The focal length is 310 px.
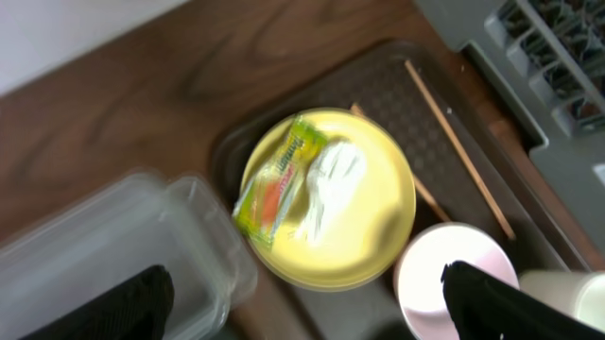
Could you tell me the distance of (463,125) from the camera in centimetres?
36.6

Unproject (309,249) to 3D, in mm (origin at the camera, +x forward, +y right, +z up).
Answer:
(328, 5, -85)

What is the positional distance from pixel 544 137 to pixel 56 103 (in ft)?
1.795

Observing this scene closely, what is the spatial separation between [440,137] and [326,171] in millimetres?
151

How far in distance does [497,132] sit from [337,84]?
20.3 cm

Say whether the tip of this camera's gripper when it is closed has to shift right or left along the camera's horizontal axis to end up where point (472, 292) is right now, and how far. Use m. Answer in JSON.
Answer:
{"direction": "right", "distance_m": 0.042}

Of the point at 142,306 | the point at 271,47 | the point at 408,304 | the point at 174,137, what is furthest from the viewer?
the point at 271,47

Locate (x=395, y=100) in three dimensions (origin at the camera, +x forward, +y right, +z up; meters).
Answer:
(0.367, 0.108, 0.084)

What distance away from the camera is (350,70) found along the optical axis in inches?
14.38

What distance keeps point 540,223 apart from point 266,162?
0.322 m

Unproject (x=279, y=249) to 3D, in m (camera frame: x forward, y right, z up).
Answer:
(0.323, -0.027, -0.083)

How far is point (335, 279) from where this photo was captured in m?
0.318

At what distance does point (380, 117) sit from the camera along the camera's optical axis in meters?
0.362

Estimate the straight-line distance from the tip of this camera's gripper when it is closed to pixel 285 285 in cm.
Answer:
24.5

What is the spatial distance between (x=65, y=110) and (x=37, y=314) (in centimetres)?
21.4

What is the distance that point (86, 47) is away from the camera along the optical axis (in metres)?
0.354

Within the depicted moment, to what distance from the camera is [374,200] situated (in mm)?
342

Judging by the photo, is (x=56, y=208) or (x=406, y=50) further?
(x=406, y=50)

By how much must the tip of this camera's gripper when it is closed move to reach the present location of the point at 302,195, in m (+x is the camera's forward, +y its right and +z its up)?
(0.236, -0.001, 0.007)

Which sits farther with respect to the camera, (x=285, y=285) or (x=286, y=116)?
(x=286, y=116)

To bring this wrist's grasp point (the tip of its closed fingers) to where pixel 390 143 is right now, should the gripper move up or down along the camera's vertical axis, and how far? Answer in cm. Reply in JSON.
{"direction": "up", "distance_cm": 6.4}

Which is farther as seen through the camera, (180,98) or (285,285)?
(180,98)

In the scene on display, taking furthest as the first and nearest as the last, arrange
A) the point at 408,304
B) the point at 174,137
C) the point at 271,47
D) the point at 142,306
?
the point at 271,47 > the point at 174,137 > the point at 408,304 > the point at 142,306

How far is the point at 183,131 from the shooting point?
0.345 meters

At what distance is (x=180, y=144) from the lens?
342 millimetres

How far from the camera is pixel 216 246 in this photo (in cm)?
32.2

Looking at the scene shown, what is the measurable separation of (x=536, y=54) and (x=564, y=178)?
0.146m
